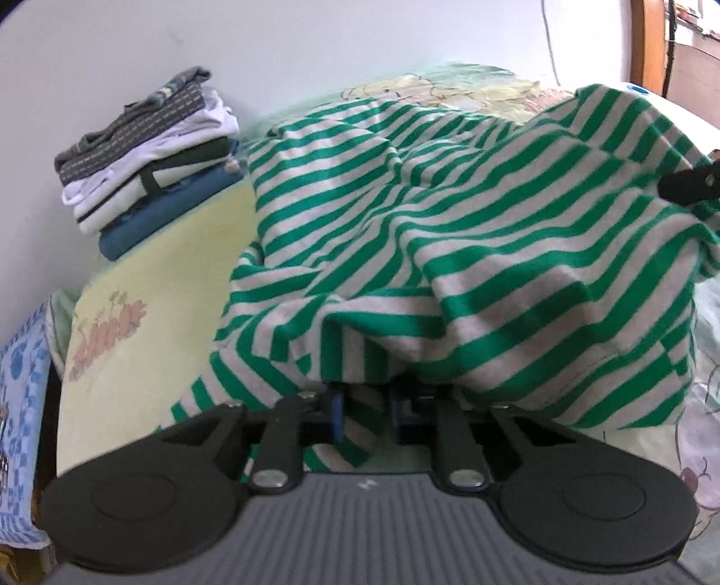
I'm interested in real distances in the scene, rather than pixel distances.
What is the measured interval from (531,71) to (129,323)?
38.77 inches

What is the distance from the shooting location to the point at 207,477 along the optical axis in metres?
0.055

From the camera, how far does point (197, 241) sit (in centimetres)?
31.9

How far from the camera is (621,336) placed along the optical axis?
0.091 m

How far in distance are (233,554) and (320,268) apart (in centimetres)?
19.7

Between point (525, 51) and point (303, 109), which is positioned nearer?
point (303, 109)

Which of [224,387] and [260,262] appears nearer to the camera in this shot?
[224,387]

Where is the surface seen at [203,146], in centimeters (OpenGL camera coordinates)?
(-20.3, 18.4, -33.6)

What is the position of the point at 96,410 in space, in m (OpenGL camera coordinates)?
(-0.238, -0.095, -0.205)

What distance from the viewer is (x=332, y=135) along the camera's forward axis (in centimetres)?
28.1

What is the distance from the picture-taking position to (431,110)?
320 millimetres

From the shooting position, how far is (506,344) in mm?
109

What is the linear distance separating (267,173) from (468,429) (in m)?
0.245

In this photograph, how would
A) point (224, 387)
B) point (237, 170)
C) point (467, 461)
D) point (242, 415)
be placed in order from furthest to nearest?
point (237, 170), point (224, 387), point (242, 415), point (467, 461)

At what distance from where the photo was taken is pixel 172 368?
21.6 cm

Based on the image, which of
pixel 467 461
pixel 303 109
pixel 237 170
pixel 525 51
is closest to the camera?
pixel 467 461

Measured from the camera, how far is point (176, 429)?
0.072m

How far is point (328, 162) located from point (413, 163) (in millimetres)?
74

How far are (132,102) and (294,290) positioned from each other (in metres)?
0.486

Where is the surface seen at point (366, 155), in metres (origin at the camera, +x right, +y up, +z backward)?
(-0.005, 0.130, -0.283)

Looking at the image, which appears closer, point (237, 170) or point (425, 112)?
point (425, 112)

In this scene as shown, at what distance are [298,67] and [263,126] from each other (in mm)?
126

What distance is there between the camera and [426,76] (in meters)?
0.502
